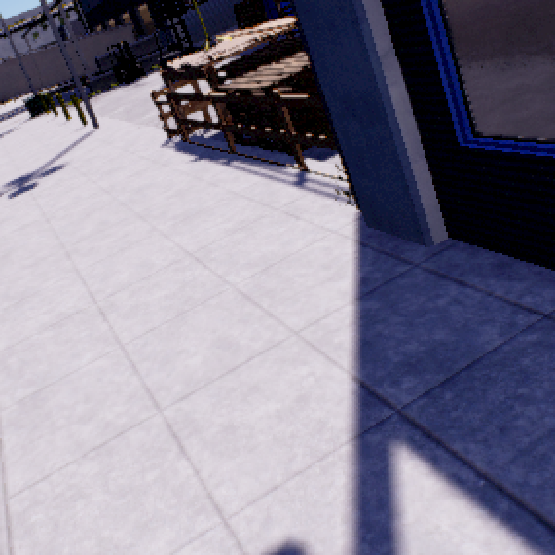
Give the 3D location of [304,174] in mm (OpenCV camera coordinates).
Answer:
(335, -1481, 8725)

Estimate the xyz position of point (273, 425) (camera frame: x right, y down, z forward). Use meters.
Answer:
(-0.07, 0.95, 4.41)

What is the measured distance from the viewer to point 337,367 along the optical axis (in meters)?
4.75

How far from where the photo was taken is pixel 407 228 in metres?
5.99

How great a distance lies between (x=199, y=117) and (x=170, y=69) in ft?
11.4

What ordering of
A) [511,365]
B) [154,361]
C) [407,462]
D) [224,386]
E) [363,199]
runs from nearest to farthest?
[407,462] → [511,365] → [224,386] → [154,361] → [363,199]

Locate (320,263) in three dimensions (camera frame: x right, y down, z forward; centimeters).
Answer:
(37, -17, 623)

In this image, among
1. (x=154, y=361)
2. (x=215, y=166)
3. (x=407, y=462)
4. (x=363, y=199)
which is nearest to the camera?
(x=407, y=462)

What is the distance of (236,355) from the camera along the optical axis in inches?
208

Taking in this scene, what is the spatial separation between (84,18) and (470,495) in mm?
60115

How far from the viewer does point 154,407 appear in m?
4.98

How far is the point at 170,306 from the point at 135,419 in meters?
1.71

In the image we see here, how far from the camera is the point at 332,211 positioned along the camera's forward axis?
7.28 m

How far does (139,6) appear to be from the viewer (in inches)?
1580

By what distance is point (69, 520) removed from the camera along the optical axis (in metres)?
4.18

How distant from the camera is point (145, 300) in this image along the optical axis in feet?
22.2

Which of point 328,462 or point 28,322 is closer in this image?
point 328,462

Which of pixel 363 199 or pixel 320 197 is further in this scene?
pixel 320 197

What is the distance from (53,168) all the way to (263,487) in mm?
14035

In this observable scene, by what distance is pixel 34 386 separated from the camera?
586 centimetres

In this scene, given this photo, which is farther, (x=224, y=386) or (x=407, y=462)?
(x=224, y=386)

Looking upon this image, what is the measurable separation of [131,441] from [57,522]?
0.75 metres

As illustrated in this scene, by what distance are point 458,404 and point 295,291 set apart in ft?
6.99
